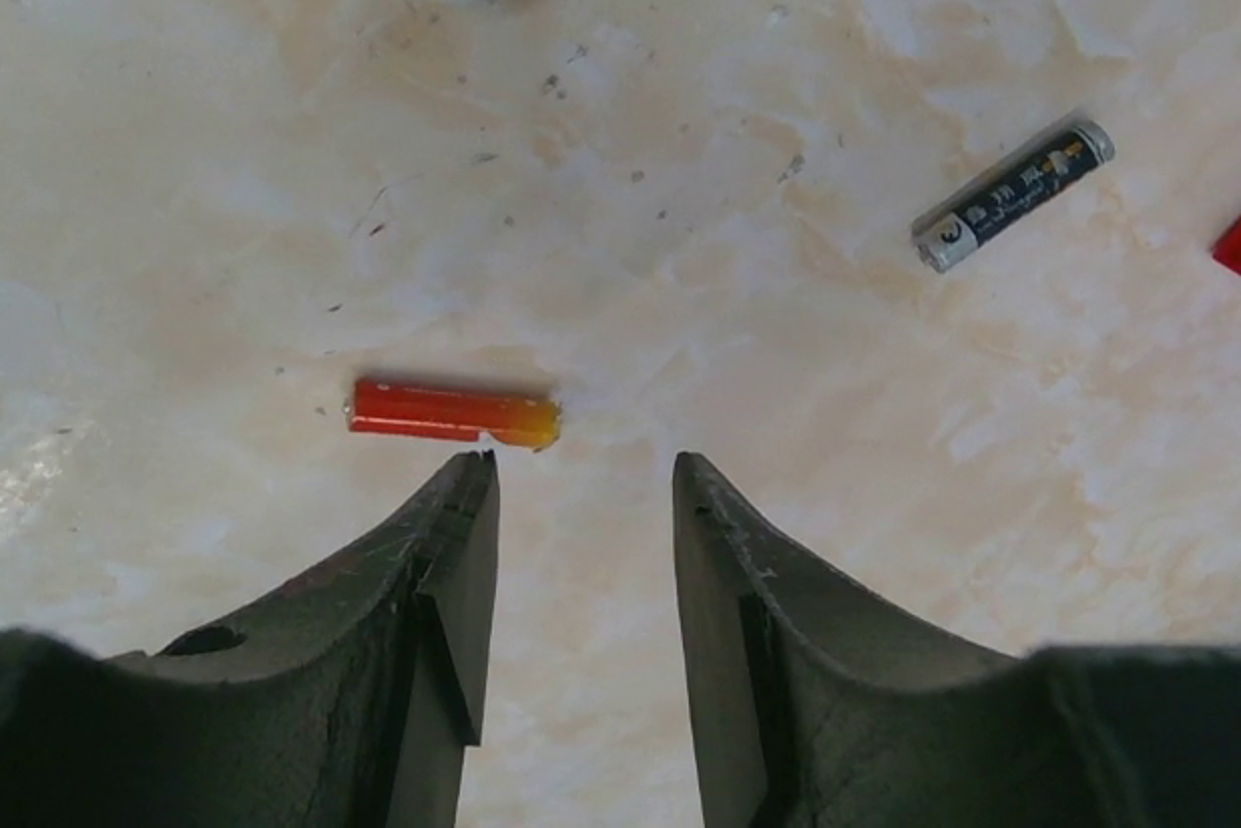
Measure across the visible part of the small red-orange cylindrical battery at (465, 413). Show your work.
Actual span ≈ 4.3 cm
Endpoints: (350, 402), (558, 423)
Span in pixels = √((558 − 350)² + (423 − 402)²) = 209 px
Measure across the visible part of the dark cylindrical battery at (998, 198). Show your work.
Actual span ≈ 4.3 cm
Endpoints: (918, 254), (1100, 129)
Span in pixels = √((1100 − 918)² + (254 − 129)²) = 221 px
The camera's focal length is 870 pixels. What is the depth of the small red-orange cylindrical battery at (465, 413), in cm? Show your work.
Distance from the camera = focal length × actual span / span in pixels = 870 × 4.3 / 209 = 17.9 cm
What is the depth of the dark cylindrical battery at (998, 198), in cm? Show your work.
Distance from the camera = focal length × actual span / span in pixels = 870 × 4.3 / 221 = 16.9 cm
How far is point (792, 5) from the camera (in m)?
0.15
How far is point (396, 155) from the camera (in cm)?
15.3
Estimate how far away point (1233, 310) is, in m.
0.23
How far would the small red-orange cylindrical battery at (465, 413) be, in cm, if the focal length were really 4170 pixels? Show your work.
Distance from the camera = focal length × actual span / span in pixels = 4170 × 4.3 / 209 = 85.8 cm
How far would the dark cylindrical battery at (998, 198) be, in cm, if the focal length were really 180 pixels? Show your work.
Distance from the camera = focal length × actual span / span in pixels = 180 × 4.3 / 221 = 3.5 cm
